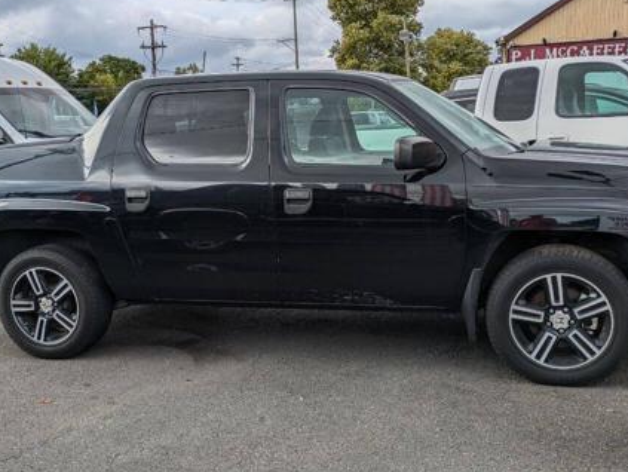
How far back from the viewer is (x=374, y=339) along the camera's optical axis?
515 cm

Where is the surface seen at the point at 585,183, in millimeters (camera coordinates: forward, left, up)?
(4031, -1451, 282)

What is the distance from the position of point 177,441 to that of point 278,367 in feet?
3.74

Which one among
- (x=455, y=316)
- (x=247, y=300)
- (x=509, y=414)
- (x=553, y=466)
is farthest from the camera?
(x=455, y=316)

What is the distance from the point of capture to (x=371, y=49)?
4240 cm

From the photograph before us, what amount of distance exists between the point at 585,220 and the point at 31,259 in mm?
3331

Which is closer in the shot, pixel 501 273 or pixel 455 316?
pixel 501 273

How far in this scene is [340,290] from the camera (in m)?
4.43

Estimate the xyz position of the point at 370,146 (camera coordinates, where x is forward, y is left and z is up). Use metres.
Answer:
(4.35, -0.32, 0.52)

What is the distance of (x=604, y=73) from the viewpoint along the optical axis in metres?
7.44

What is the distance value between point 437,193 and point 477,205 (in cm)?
23

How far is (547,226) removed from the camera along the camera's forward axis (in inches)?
158

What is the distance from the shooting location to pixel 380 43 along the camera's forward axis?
4218 centimetres

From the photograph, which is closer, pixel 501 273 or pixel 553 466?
pixel 553 466

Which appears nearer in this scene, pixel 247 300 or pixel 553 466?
pixel 553 466

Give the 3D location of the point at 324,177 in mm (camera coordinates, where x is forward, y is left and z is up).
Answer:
(4318, -59, 335)

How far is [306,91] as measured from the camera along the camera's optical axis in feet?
14.8

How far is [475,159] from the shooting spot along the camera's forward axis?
4201mm

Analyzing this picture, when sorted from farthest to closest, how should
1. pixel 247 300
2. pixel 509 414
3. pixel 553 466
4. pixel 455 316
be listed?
pixel 455 316
pixel 247 300
pixel 509 414
pixel 553 466

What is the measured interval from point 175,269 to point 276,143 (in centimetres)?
100

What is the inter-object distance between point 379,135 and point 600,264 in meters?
1.41

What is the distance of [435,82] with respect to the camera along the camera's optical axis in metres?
44.0

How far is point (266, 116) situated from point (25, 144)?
71.2 inches
